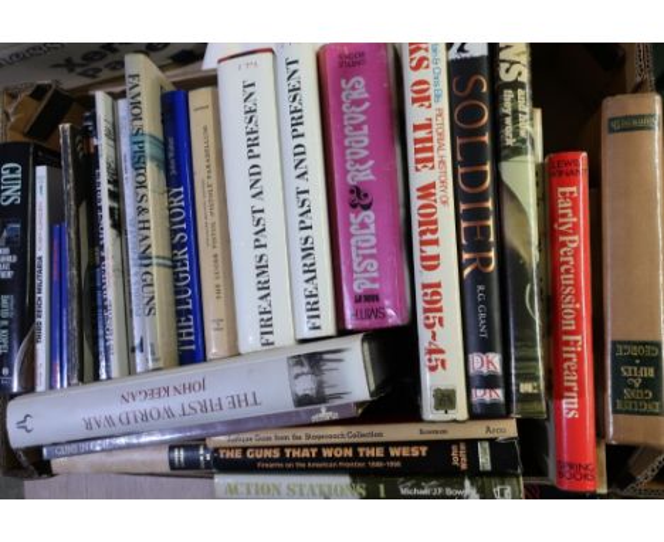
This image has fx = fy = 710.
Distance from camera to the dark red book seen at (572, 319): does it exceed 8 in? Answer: Yes.
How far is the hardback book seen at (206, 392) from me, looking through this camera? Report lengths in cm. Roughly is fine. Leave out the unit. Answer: 49
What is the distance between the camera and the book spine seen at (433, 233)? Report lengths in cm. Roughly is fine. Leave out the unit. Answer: 48
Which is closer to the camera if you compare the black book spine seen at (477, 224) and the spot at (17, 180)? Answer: black book spine seen at (477, 224)
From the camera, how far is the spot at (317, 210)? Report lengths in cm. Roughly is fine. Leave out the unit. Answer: 49
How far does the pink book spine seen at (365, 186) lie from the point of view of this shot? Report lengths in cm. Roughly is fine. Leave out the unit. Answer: 48
